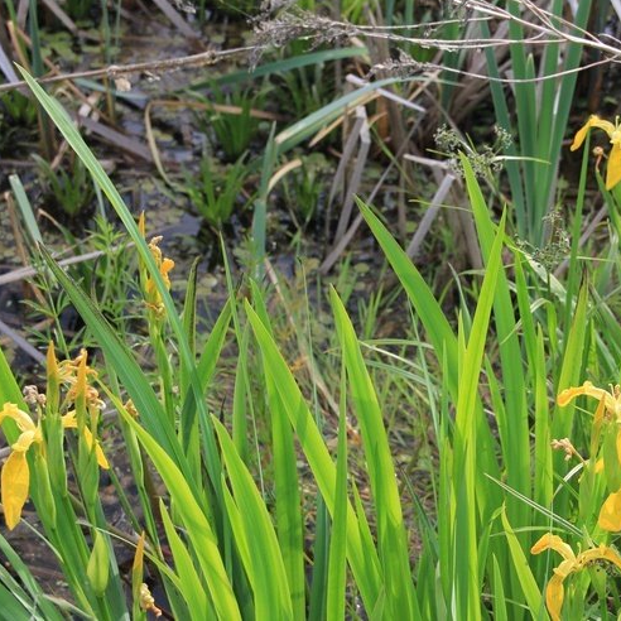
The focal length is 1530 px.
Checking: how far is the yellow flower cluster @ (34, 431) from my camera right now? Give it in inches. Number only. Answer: 47.7
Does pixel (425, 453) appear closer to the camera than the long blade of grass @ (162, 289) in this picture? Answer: No.
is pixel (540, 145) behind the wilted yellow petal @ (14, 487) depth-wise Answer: Yes.
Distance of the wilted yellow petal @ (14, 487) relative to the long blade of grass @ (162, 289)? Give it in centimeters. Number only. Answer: 23.6
